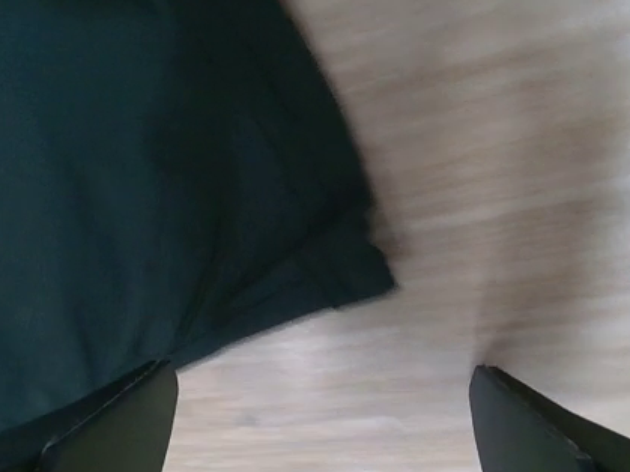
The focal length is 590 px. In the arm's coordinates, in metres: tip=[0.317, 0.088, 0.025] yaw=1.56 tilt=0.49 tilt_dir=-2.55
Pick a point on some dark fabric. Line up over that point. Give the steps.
Dark fabric: pixel (106, 178)
Going straight down, the gripper lands at: (334, 350)
Error right in the image ~ -0.057 m
Error up in the image ~ 0.044 m
Image right, in the arm's axes = (cos(yaw), sin(yaw)) = (cos(1.56), sin(1.56)) = (0.011, 1.000)
Image up, in the arm's axes = (-sin(yaw), cos(yaw)) = (-1.000, 0.011)
Move = error right * image right + error up * image up = -0.057 * (0.011, 1.000) + 0.044 * (-1.000, 0.011) = (-0.045, -0.057) m
Target = tip + move = (0.317, 0.088) + (-0.045, -0.057) = (0.272, 0.031) m
Distance to move = sqrt((-0.045)**2 + (-0.057)**2) = 0.073 m
Lined up before moving (within 0.02 m)? 0.073 >= 0.02, so no
